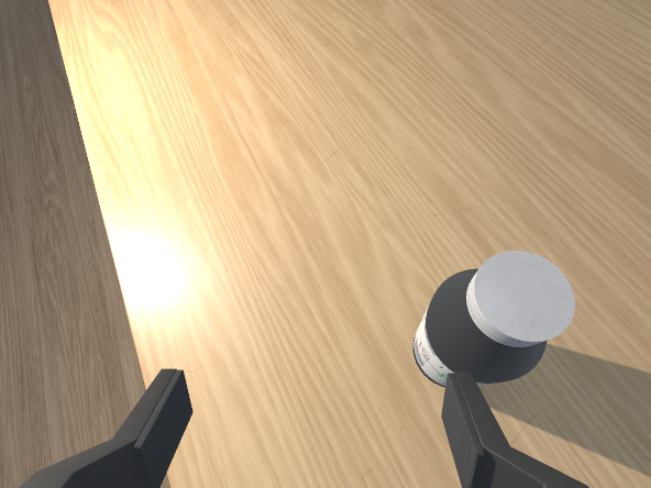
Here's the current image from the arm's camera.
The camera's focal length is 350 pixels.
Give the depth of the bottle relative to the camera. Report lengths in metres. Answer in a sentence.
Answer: The bottle sits 0.113 metres from the camera.
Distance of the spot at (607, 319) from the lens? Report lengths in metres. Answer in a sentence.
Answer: The spot at (607, 319) has a depth from the camera of 0.248 metres.
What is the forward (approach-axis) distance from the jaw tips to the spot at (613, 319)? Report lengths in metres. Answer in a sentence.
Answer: Only counting the approach direction, the spot at (613, 319) is forward of the fingertip plane by 0.117 metres.
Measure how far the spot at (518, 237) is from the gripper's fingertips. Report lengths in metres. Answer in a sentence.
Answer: Distance from the claw tips to the spot at (518, 237) is estimated at 0.227 metres.
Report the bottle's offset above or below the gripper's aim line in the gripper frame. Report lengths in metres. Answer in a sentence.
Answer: To bring the jaws onto the bottle vertically in the wrist view, the gripper should travel 0.034 metres up.
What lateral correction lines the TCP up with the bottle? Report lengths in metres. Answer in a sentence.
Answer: Measured sideways from the fingers, the position of the bottle is 0.061 metres right.
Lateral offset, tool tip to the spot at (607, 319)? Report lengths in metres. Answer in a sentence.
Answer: The arm's lateral step to align the jaws with the spot at (607, 319) is 0.196 metres right.
